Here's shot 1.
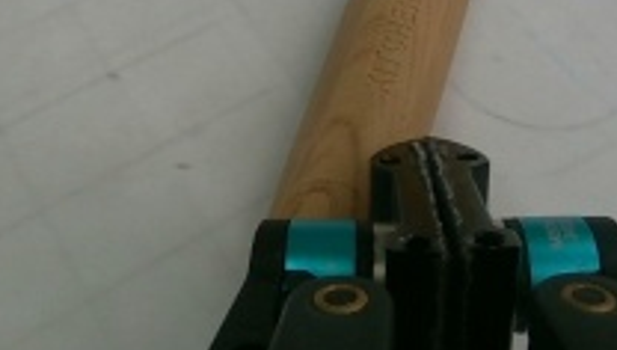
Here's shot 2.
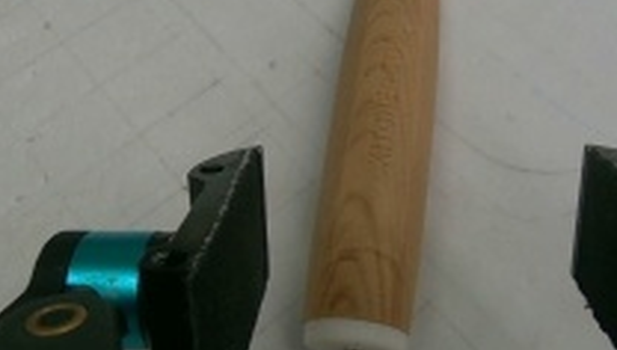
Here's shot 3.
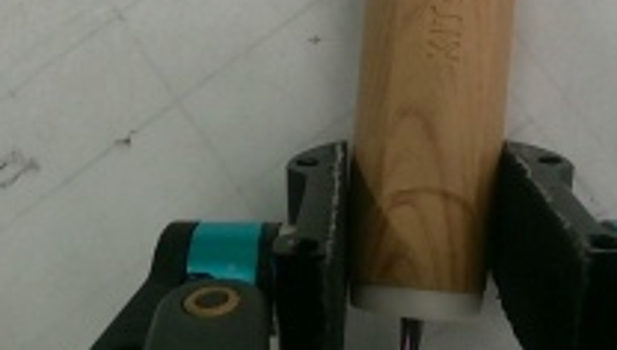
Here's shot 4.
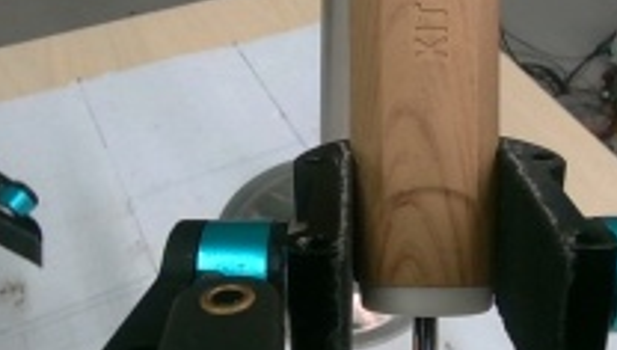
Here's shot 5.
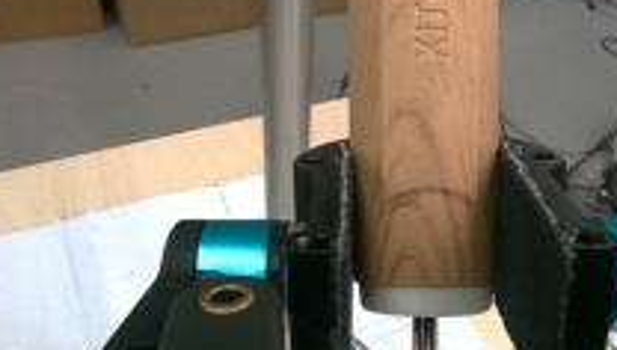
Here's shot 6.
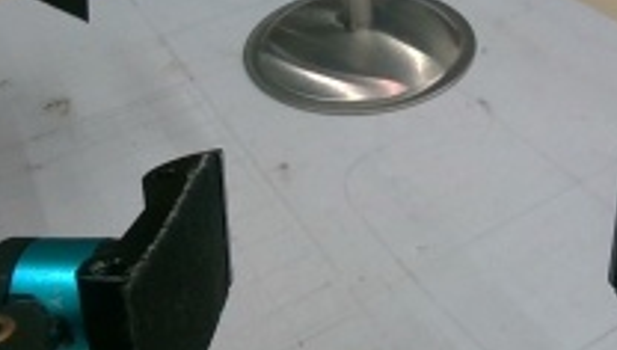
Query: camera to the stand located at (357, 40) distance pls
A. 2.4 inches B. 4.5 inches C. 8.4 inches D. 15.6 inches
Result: D. 15.6 inches
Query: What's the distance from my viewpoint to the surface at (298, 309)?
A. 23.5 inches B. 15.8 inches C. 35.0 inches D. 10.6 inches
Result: D. 10.6 inches
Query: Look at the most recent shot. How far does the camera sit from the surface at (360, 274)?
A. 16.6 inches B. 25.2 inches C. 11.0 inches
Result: C. 11.0 inches
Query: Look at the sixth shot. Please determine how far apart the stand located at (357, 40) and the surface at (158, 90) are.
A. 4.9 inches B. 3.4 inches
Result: A. 4.9 inches
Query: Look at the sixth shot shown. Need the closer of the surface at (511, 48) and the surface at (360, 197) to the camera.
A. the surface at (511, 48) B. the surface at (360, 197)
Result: B. the surface at (360, 197)
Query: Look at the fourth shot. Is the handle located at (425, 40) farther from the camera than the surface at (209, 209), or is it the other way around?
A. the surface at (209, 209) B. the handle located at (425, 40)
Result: A. the surface at (209, 209)
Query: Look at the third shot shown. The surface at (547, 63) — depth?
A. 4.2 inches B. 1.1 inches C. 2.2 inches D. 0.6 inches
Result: A. 4.2 inches
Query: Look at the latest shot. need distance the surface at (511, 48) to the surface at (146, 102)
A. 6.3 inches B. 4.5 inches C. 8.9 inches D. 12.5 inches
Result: C. 8.9 inches
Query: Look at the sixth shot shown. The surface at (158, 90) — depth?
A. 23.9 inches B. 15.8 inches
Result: B. 15.8 inches
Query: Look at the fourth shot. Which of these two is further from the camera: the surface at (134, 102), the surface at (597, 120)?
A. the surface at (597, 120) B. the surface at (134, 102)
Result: A. the surface at (597, 120)
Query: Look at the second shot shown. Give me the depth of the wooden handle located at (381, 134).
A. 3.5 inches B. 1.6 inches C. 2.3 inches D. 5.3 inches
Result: D. 5.3 inches
